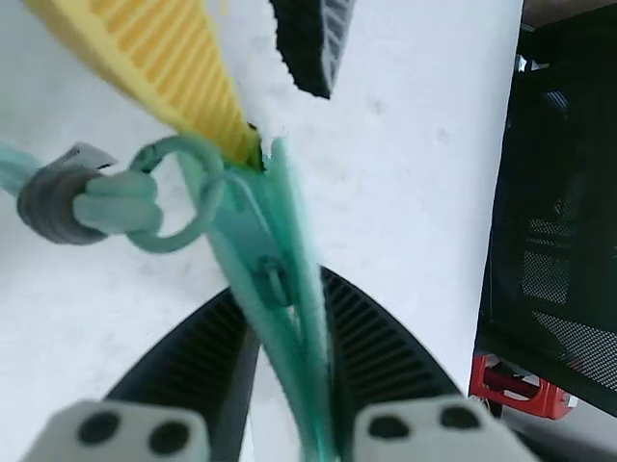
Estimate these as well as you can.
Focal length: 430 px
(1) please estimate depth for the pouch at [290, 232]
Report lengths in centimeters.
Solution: About 11.3 cm from the camera.
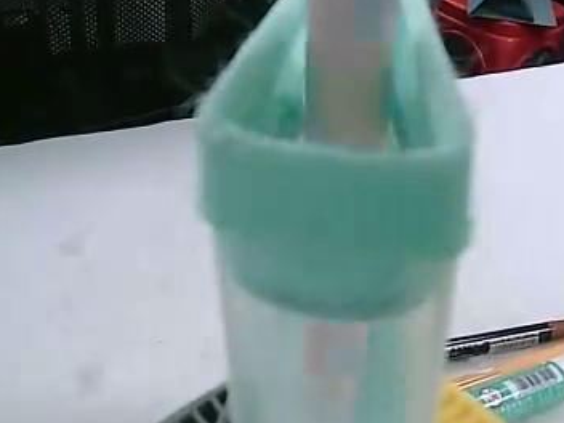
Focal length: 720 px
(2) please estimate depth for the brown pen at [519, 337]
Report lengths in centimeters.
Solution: About 33.8 cm from the camera.
